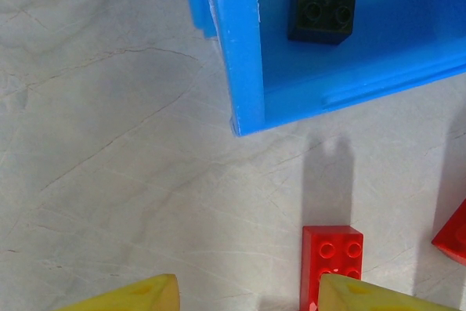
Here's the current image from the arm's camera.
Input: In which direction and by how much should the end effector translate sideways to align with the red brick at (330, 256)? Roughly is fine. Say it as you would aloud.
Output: five centimetres to the right
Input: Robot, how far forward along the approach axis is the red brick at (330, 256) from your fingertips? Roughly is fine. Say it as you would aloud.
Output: seven centimetres
